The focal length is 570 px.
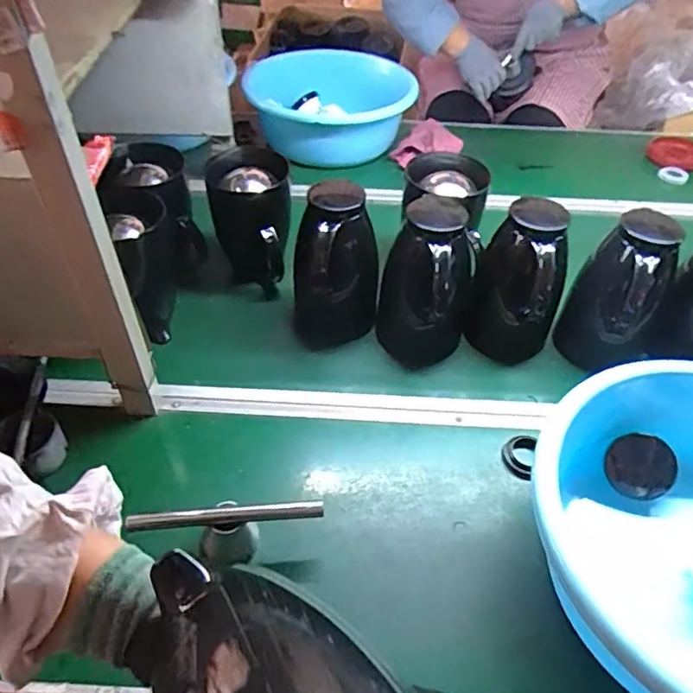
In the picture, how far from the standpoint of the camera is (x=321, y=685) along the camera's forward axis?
0.312 metres

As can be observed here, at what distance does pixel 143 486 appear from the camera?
0.664 m

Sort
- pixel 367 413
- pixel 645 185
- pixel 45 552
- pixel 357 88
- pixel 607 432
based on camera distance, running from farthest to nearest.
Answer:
pixel 645 185 > pixel 357 88 > pixel 367 413 > pixel 607 432 > pixel 45 552

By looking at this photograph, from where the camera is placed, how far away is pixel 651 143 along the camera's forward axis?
1.219 meters

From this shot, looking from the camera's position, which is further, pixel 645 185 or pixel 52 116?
pixel 645 185

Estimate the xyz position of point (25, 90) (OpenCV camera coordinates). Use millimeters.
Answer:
(-253, -202, 452)

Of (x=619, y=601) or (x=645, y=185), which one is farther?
(x=645, y=185)

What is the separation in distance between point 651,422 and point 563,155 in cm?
73.6

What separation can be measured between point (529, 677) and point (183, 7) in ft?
2.975

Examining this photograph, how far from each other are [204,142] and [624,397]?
0.764m

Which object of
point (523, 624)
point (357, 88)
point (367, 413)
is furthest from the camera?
point (357, 88)

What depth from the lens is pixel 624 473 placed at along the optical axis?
2.442 feet

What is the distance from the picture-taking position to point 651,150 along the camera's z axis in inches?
47.88

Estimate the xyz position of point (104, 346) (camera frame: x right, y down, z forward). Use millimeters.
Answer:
(-302, -1, 713)

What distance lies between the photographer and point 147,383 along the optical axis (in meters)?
0.708

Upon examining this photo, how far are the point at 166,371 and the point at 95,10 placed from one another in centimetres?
46.4

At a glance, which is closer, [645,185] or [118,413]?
[118,413]

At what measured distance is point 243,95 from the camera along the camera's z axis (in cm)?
105.8

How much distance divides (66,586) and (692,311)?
79.2 centimetres

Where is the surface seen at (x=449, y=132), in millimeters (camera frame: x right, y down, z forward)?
(212, -440, 1178)

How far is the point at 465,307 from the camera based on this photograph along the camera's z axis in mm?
813

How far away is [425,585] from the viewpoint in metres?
0.611

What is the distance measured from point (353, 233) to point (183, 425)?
353 millimetres
